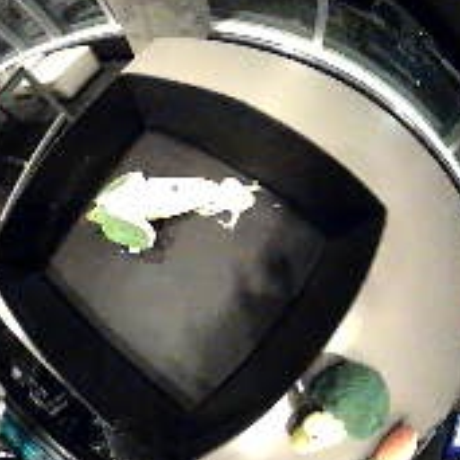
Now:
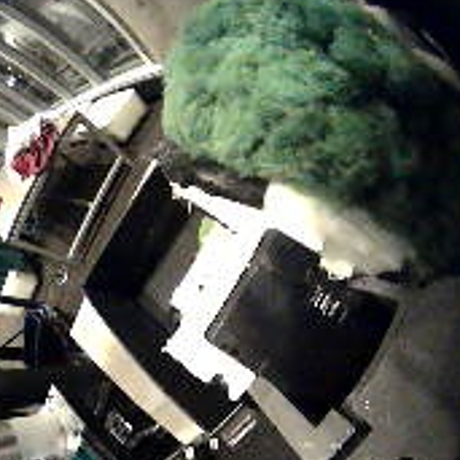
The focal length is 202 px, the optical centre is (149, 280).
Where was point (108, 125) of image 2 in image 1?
[55, 80]
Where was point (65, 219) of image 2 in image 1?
[0, 178]
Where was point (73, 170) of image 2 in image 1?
[13, 125]
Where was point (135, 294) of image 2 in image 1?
[44, 266]
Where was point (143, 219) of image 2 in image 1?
[44, 193]
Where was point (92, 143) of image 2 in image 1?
[36, 98]
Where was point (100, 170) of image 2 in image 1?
[40, 127]
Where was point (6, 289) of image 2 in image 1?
out of view
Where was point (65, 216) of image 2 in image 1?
[0, 175]
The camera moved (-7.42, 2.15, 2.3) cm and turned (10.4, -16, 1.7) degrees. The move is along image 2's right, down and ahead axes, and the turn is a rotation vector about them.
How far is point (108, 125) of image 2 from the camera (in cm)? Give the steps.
Same point in image 1: (55, 80)
Lens distortion: too large to triangulate
Depth by eye ≈ 144.1 cm
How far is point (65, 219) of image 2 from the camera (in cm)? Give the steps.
Same point in image 1: (0, 178)
Lens distortion: too large to triangulate
Depth by eye ≈ 194.3 cm
